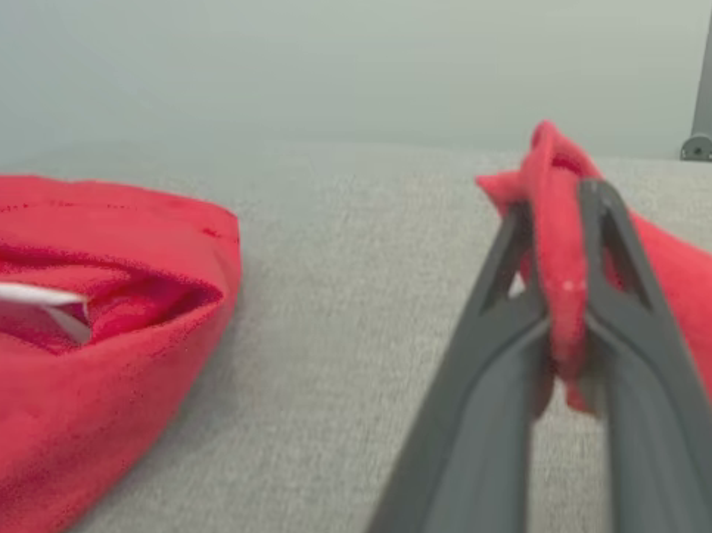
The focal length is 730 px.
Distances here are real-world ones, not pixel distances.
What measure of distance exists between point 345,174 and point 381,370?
6.47 inches

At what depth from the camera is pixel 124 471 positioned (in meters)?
0.267

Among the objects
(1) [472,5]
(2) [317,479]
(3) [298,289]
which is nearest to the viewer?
(2) [317,479]

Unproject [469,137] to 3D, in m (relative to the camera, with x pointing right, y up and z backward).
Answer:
(0.118, 0.136, -0.748)

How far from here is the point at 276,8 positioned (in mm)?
713

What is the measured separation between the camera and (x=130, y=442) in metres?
0.252

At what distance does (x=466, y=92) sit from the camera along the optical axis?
718 millimetres

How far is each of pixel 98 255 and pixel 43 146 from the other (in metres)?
0.665

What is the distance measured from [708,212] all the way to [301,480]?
0.820 ft

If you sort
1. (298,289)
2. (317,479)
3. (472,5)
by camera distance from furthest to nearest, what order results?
(472,5) → (298,289) → (317,479)

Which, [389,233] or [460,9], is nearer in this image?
[389,233]

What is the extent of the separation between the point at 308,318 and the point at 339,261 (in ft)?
0.134

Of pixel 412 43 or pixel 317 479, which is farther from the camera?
pixel 412 43

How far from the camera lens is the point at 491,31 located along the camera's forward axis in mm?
676

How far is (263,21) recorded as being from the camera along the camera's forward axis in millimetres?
724

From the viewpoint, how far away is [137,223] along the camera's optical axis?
0.284 metres

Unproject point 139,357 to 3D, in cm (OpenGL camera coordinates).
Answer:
(-6.1, -2.5, -23.9)

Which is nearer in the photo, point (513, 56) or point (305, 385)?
point (305, 385)

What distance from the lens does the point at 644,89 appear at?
2.219 ft

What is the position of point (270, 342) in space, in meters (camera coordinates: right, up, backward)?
(-0.032, -0.029, -0.309)

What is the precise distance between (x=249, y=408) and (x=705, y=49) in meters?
0.580

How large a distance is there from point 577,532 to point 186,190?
289 millimetres

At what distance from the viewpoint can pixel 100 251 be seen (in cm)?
26.2
